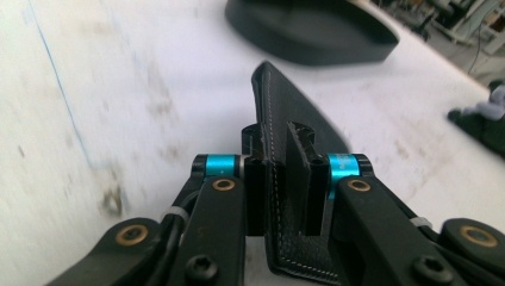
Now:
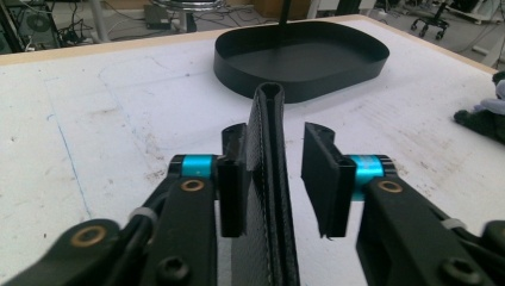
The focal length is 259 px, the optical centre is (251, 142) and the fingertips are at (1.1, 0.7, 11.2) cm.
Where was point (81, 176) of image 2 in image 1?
[69, 95]
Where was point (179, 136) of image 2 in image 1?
[186, 76]
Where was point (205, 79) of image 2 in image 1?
[215, 19]
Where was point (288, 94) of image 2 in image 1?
[303, 56]
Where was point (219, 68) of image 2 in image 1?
[235, 13]
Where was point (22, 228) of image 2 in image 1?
out of view
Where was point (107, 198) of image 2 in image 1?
[101, 124]
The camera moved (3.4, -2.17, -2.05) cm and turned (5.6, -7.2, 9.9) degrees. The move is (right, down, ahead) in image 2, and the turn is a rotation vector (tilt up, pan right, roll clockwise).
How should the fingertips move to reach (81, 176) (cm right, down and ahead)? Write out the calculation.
In image 1: (69, 95)
Lens distortion: small
Corrected for the turn = (69, 95) rotated by (-5.6, 7.2, -9.9) degrees = (112, 150)
Shift in x = 112 - 81 = 31 px
Pixels from centre = 112 - 251 = -139 px
Depth = (focal length * move right - pixels from centre * move ahead) / shift = (259 * 3.4 - (-139) * (-2.05)) / 31 = (880.6 - 284.95) / 31 = 595.65 / 31 = 19.2 cm
Right of the camera = (x - centre x) * depth / focal length = (81 - 251) * 19.2 / 259 = -12.6 cm
Down from the camera = (y - centre y) * depth / focal length = (176 - 142) * 19.2 / 259 = 2.5 cm
Offset = (right, down, depth) - fingertips = (-12.6, 2.5, 19.2) - (1.1, 0.7, 11.2) = (-13.7, 1.8, 8.0) cm
If I closed now, would that point be between the fingertips? no
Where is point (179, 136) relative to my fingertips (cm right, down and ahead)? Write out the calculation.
In image 1: (186, 76)
Lens distortion: small
Corrected for the turn = (186, 76) rotated by (-5.6, 7.2, -9.9) degrees = (213, 112)
Shift in x = 213 - 179 = 34 px
Pixels from centre = 213 - 251 = -38 px
Depth = (focal length * move right - pixels from centre * move ahead) / shift = (259 * 3.4 - (-38) * (-2.05)) / 34 = (880.6 - 77.9) / 34 = 802.7 / 34 = 23.6 cm
Right of the camera = (x - centre x) * depth / focal length = (179 - 251) * 23.6 / 259 = -6.6 cm
Down from the camera = (y - centre y) * depth / focal length = (136 - 142) * 23.6 / 259 = -0.5 cm
Offset = (right, down, depth) - fingertips = (-6.6, -0.5, 23.6) - (1.1, 0.7, 11.2) = (-7.7, -1.2, 12.4) cm
If I closed now, would that point be between the fingertips? no
